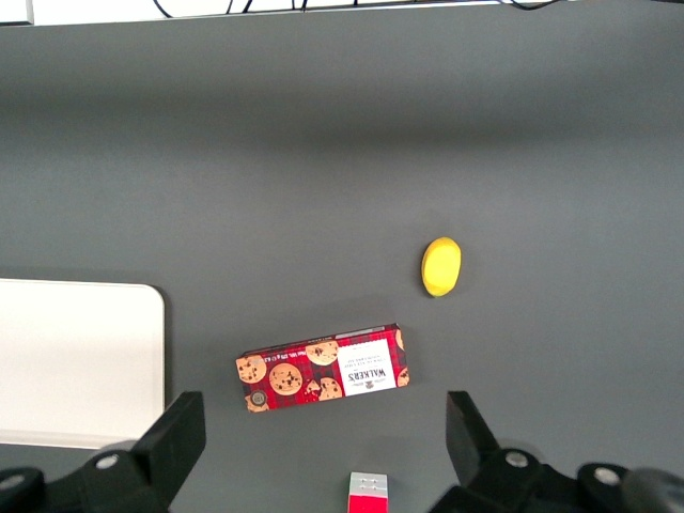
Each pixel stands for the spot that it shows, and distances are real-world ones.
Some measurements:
d(the spot at x=374, y=290, the spot at x=320, y=459): 26.8 cm
the spot at x=238, y=213 camera range: 61.3 cm
Distance (the spot at x=252, y=47, the spot at x=491, y=200): 39.6 cm
the spot at x=320, y=459 z-depth: 63.7 cm
distance from camera to the spot at x=374, y=290: 61.3 cm
range to the spot at x=252, y=47: 59.5 cm
